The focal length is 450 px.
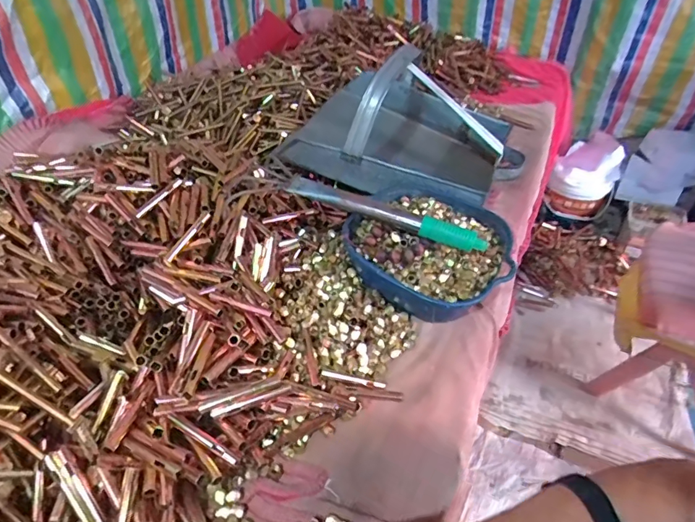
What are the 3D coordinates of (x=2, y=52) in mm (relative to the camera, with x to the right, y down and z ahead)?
(-648, -392, 848)

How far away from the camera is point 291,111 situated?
972 mm

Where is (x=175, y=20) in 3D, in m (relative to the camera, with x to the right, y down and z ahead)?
(-0.449, -0.630, 1.183)

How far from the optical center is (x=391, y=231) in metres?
0.612

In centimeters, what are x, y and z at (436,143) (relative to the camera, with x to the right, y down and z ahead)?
(19.2, -25.2, 97.6)

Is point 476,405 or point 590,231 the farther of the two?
point 590,231

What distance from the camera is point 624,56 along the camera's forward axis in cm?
144.2

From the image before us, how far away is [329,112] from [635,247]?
1043 millimetres

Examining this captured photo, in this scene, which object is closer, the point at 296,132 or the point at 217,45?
the point at 296,132

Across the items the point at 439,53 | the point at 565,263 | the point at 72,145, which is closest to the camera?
the point at 72,145

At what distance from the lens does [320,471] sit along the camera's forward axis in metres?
0.472

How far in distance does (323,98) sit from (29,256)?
0.679m

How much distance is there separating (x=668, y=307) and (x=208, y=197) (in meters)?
0.845

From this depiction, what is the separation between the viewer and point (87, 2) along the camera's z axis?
962 mm

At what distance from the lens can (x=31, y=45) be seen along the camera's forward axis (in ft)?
2.928

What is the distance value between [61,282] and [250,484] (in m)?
0.356

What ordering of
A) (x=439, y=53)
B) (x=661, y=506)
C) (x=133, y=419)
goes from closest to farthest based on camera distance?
1. (x=661, y=506)
2. (x=133, y=419)
3. (x=439, y=53)

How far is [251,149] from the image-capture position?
89.7 centimetres

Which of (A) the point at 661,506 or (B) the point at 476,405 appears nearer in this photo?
(A) the point at 661,506

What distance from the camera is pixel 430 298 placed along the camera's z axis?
0.544 meters

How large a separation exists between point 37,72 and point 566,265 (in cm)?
146.6

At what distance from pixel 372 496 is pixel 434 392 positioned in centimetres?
13.9

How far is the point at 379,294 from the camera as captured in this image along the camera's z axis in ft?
2.003
